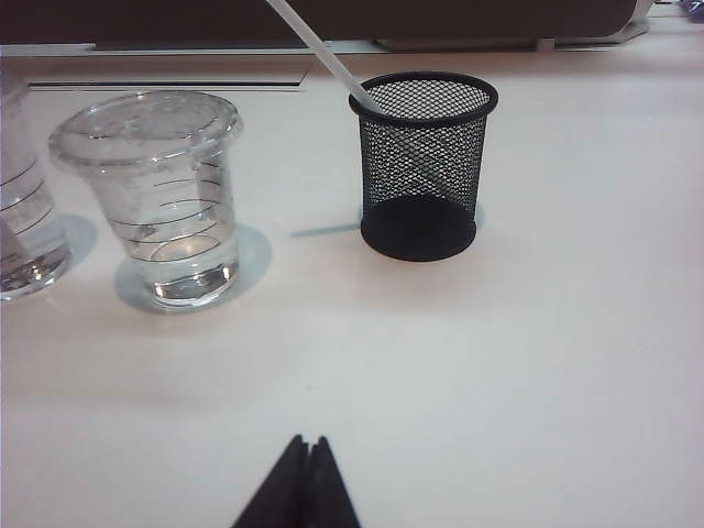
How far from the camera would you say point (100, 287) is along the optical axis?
32.4 cm

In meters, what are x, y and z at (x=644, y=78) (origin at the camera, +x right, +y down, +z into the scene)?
(0.339, -0.218, 0.597)

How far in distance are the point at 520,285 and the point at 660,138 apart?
0.27 m

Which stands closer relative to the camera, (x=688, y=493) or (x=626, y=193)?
(x=688, y=493)

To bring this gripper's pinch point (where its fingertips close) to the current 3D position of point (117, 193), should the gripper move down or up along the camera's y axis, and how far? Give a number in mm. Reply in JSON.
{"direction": "up", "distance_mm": 72}

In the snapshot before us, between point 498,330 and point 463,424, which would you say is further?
point 498,330

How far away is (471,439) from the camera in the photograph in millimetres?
229

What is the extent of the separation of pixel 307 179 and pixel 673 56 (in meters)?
0.56

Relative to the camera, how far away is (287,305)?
0.30 metres

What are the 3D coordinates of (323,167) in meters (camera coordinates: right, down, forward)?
(-0.031, -0.085, 0.446)

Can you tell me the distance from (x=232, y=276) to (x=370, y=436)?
141mm

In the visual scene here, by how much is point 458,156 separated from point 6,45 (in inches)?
32.05

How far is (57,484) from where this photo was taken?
218mm

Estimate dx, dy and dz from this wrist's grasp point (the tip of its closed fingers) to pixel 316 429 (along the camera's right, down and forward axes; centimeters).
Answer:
(-1.1, 4.2, 14.0)

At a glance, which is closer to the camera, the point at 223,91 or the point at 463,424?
the point at 463,424

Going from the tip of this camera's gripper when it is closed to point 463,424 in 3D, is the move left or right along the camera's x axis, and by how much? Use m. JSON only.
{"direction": "right", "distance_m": 0.058}

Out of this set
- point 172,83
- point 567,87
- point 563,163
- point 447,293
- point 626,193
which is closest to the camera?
point 447,293

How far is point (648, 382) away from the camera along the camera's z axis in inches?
9.88

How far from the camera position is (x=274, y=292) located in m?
0.31

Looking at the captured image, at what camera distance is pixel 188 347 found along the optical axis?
28.0cm

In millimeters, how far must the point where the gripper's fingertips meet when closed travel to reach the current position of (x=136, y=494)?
158

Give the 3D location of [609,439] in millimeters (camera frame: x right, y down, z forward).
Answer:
(113, 80, 227)

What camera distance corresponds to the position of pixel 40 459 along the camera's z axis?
0.23 metres

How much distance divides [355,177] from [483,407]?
0.798 feet

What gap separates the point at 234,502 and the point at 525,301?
0.19 meters

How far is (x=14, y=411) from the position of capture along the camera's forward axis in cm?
24.9

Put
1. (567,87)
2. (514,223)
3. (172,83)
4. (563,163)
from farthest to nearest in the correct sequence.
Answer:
(172,83) → (567,87) → (563,163) → (514,223)
